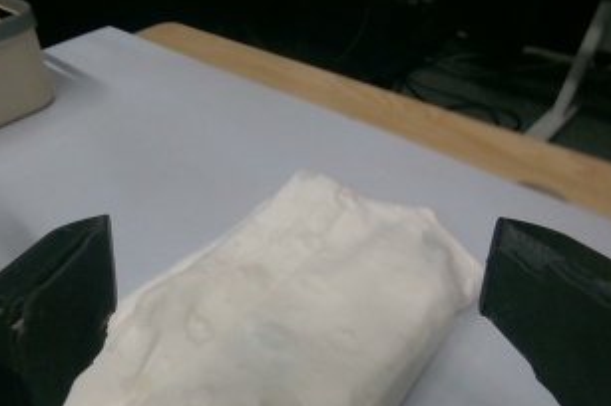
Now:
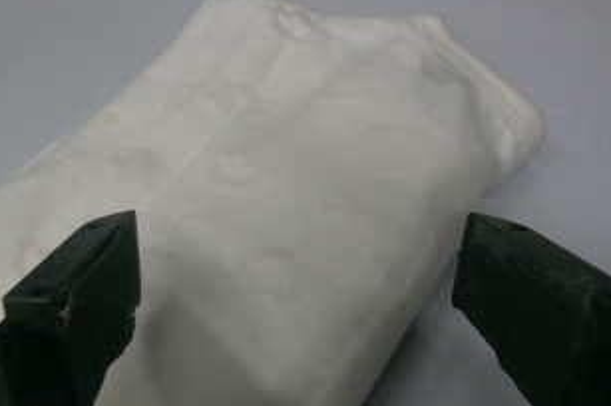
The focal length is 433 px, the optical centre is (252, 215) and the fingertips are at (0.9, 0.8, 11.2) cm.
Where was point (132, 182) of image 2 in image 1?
[253, 283]
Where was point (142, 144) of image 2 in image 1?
[257, 261]
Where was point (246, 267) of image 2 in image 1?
[327, 337]
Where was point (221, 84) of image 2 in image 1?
[304, 231]
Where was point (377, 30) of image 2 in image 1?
[397, 212]
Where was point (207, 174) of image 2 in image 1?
[300, 283]
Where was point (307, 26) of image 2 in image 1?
[356, 204]
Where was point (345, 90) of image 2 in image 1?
[379, 246]
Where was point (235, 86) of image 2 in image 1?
[313, 234]
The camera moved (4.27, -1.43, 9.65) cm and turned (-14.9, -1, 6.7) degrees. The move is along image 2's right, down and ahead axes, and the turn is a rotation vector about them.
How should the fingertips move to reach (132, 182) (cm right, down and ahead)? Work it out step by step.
Same point in image 1: (253, 283)
Lens distortion: small
Corrected for the turn = (253, 283) rotated by (14.9, 1, -6.7) degrees = (262, 169)
Shift in x = 262 - 132 = 130 px
Pixels from centre = 262 - 252 = 10 px
Depth = (focal length × move right - pixels from centre × move ahead) / shift = (433 × 4.27 - 10 × 9.65) / 130 = (1848.91 - 96.5) / 130 = 1752.41 / 130 = 13.5 cm
Right of the camera = (x - centre x) × depth / focal length = (132 - 252) × 13.5 / 433 = -3.7 cm
Down from the camera = (y - centre y) × depth / focal length = (182 - 215) × 13.5 / 433 = -1.0 cm
From the fingertips = (right, down, depth) - fingertips = (-3.7, -1.0, 13.5) - (0.9, 0.8, 11.2) = (-4.6, -1.8, 2.3) cm
Would the fingertips close on that exact spot? no
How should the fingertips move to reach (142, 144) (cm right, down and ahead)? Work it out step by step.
Same point in image 1: (257, 261)
Lens distortion: small
Corrected for the turn = (257, 261) rotated by (14.9, 1, -6.7) degrees = (263, 147)
Shift in x = 263 - 142 = 121 px
Pixels from centre = 263 - 252 = 11 px
Depth = (focal length × move right - pixels from centre × move ahead) / shift = (433 × 4.27 - 11 × 9.65) / 121 = (1848.91 - 106.15) / 121 = 1742.76 / 121 = 14.4 cm
Right of the camera = (x - centre x) × depth / focal length = (142 - 252) × 14.4 / 433 = -3.7 cm
Down from the camera = (y - centre y) × depth / focal length = (144 - 215) × 14.4 / 433 = -2.4 cm
From the fingertips = (right, down, depth) - fingertips = (-3.7, -2.4, 14.4) - (0.9, 0.8, 11.2) = (-4.6, -3.2, 3.2) cm
Would the fingertips close on that exact spot? no
